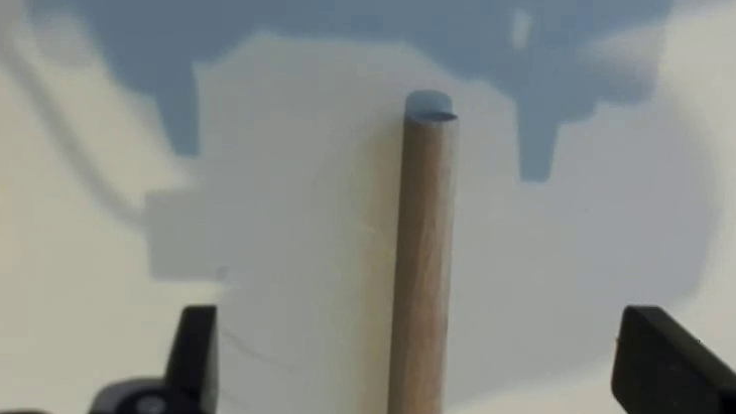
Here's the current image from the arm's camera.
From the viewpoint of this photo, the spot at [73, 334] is 22.1 centimetres away.
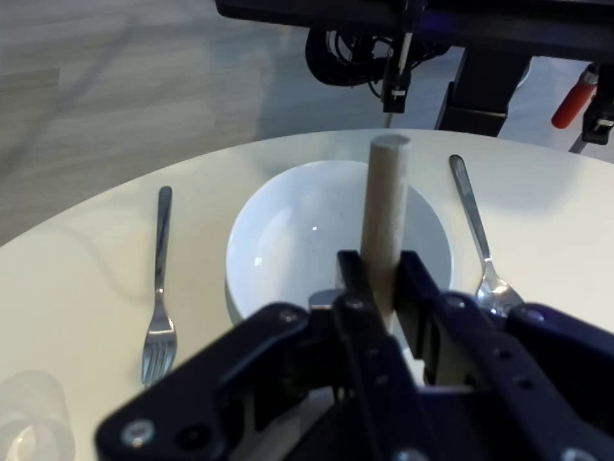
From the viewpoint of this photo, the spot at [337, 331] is 11.6 centimetres away.
